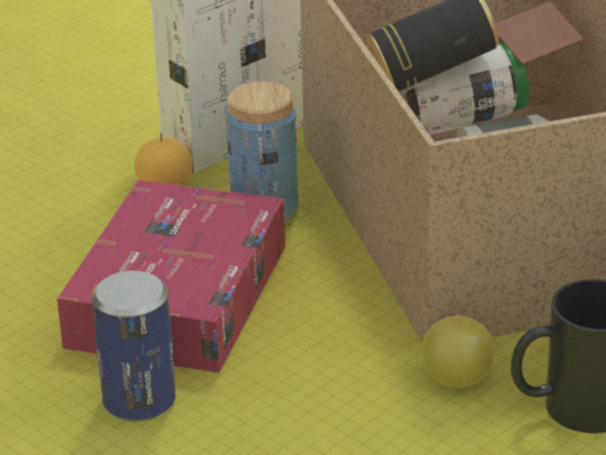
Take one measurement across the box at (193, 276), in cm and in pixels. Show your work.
Actual size: about 17.7 cm
Edges: (83, 259), (263, 287)
Apparent size = sqrt((263 - 83)^2 + (287 - 259)^2) = 182 px
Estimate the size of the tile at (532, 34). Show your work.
Actual size: about 7.2 cm
Edges: (506, 45), (567, 20)
Apparent size = sqrt((567 - 506)^2 + (45 - 20)^2) = 66 px
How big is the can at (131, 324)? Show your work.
Actual size: about 13.4 cm
Edges: (127, 271), (140, 421)
Apparent size = sqrt((140 - 127)^2 + (421 - 271)^2) = 151 px
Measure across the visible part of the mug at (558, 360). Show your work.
Actual size: about 11.9 cm
Edges: (558, 289), (558, 423)
Apparent size = 423 - 289 = 134 px
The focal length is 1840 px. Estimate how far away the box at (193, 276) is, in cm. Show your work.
Depth = focal length * actual size / apparent size = 1840 * 17.7 / 182 = 178.9 cm
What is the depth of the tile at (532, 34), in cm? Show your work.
Depth = focal length * actual size / apparent size = 1840 * 7.2 / 66 = 200.7 cm
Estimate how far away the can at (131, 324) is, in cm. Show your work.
Depth = focal length * actual size / apparent size = 1840 * 13.4 / 151 = 163.3 cm
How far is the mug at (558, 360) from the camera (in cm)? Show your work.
Depth = focal length * actual size / apparent size = 1840 * 11.9 / 134 = 163.4 cm
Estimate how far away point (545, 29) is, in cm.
193.5
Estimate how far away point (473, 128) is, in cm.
193.1
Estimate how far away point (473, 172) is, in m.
1.619
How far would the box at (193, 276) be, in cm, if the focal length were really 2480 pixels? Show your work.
Depth = focal length * actual size / apparent size = 2480 * 17.7 / 182 = 241.2 cm
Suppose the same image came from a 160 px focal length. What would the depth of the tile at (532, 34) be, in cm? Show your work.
Depth = focal length * actual size / apparent size = 160 * 7.2 / 66 = 17.5 cm
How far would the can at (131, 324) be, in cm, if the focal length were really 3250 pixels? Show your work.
Depth = focal length * actual size / apparent size = 3250 * 13.4 / 151 = 288.4 cm
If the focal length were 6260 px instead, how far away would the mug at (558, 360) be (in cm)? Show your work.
Depth = focal length * actual size / apparent size = 6260 * 11.9 / 134 = 555.9 cm
